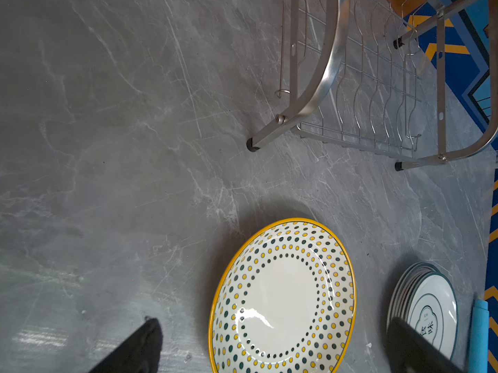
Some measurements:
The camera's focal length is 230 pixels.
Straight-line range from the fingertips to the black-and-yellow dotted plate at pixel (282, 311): 21.8 cm.
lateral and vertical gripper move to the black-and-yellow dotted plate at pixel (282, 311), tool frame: 1.1 cm right, 16.4 cm down.
